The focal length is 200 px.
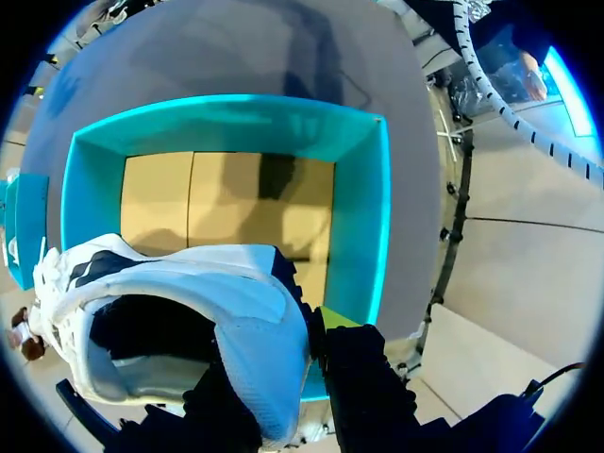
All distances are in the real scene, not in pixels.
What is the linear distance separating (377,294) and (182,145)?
29.6 centimetres

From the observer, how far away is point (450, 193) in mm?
1237

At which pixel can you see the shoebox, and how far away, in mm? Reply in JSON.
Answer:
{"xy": [227, 117], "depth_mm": 160}

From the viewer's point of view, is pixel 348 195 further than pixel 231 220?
No

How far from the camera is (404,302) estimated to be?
1.079 feet

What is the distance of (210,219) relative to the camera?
0.26m

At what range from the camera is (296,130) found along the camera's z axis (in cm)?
19.1

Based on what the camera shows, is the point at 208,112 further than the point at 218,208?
No

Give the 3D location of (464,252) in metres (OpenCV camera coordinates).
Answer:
(1.199, 0.156, 1.088)

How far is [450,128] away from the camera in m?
1.21

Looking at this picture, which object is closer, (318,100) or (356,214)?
(356,214)

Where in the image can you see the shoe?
[190,302]

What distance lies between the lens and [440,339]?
3.394 ft

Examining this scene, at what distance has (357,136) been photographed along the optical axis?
0.19m

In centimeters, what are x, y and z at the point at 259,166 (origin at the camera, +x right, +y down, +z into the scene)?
(-5.9, -9.1, 26.9)

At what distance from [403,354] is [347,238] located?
5.410ft

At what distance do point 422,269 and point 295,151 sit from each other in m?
0.31

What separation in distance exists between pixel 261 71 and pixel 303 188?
0.23 metres

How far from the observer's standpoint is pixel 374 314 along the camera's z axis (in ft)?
0.53
